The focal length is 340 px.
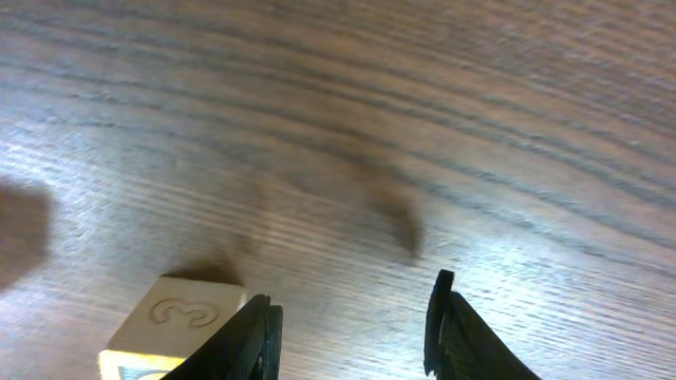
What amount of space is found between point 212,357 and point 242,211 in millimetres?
47

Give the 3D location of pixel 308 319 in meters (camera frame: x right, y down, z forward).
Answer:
(-0.009, 0.045, 0.117)

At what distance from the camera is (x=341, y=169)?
9.5 cm

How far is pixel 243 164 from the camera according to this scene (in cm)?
9.5

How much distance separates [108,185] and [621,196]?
14.8 cm

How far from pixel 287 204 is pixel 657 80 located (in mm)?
101

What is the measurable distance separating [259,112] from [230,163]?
1.7 centimetres

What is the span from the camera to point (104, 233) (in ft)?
0.34

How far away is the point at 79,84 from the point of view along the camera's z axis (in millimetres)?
87

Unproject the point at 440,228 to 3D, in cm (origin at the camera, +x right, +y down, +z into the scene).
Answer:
(3.2, 1.2, 10.2)

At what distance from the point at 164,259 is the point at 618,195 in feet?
0.45

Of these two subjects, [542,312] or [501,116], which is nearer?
[501,116]

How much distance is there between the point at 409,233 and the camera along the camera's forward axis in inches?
4.06

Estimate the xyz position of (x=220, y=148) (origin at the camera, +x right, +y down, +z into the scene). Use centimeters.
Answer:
(-3.1, -1.1, 9.3)

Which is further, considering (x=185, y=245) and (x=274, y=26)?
(x=185, y=245)

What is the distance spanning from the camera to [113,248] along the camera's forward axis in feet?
0.35

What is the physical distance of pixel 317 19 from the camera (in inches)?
3.17

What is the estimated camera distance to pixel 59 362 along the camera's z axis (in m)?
0.13

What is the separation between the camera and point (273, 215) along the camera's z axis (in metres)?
0.10

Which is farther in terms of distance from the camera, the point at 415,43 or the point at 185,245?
the point at 185,245

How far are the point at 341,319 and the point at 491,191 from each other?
64mm
